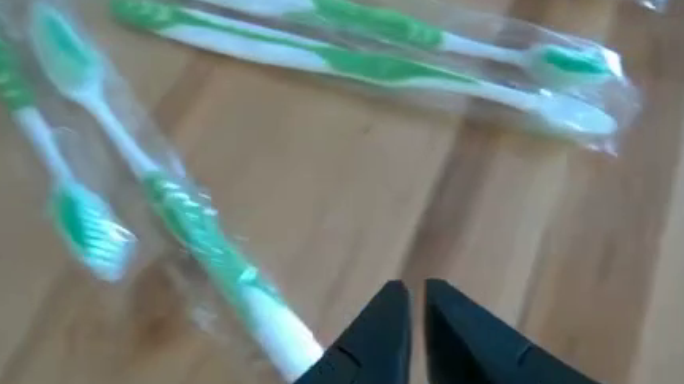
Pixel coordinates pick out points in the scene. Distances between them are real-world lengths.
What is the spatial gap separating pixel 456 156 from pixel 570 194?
1.79 inches

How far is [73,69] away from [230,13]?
57mm

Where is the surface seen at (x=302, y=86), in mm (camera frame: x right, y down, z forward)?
(-14, -38, 189)

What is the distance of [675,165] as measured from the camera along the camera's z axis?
196 mm

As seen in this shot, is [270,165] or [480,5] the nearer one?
[270,165]

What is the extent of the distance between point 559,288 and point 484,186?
0.044 meters

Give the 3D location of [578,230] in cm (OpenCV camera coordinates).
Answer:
(8.6, 1.4, 18.2)

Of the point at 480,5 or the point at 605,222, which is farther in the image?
the point at 480,5

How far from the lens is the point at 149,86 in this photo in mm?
182

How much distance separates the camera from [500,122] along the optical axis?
0.193 metres

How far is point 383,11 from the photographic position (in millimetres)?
201

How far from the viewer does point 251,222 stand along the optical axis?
170mm

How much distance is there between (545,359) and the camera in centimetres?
6.7

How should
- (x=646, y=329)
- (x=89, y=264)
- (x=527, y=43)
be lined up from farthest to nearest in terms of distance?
(x=527, y=43) > (x=646, y=329) > (x=89, y=264)

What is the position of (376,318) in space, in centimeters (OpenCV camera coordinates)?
(0.6, 2.1, 8.3)

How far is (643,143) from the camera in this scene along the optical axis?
19.8 cm

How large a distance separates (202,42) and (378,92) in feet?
0.216

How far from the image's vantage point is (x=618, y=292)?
176 millimetres

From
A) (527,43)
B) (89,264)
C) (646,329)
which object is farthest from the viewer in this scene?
(527,43)

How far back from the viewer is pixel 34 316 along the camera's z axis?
154 mm

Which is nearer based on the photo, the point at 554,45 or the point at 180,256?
the point at 180,256

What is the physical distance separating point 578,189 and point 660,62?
0.249 feet

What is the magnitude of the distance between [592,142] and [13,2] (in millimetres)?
215
